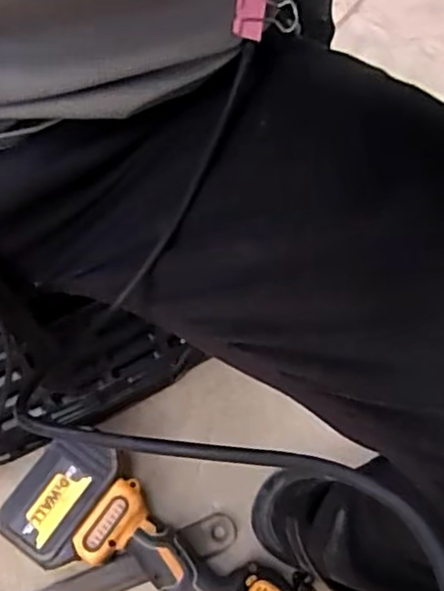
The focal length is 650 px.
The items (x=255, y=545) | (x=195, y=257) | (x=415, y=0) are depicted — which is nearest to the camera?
(x=195, y=257)

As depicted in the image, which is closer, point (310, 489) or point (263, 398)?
point (310, 489)

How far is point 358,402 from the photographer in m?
0.261

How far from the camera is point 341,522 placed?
0.454m

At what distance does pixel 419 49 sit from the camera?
35.21 inches

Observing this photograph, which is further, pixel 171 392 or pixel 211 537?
pixel 171 392

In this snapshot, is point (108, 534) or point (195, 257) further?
point (108, 534)

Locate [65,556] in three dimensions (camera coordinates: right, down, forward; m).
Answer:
(-0.135, 0.225, 0.540)

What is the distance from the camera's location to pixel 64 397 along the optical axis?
54.7cm

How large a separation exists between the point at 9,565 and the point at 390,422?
48.6 centimetres

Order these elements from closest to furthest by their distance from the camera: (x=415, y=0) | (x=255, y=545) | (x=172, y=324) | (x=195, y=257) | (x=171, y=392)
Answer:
1. (x=195, y=257)
2. (x=172, y=324)
3. (x=255, y=545)
4. (x=171, y=392)
5. (x=415, y=0)

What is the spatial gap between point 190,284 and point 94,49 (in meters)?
0.117

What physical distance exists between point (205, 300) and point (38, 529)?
0.329 meters

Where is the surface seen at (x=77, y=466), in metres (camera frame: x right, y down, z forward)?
(-0.128, 0.151, 0.558)

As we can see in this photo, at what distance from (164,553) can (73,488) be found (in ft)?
0.323

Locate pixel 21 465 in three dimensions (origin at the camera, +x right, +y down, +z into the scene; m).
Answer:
(-0.203, 0.173, 0.641)

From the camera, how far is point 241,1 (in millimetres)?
279

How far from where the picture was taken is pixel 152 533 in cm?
56.4

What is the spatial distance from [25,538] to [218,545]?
0.178 metres

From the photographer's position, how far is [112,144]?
31.8cm

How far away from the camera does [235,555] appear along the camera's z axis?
0.592 metres

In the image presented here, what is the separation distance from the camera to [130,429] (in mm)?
655

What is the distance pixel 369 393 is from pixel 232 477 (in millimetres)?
409
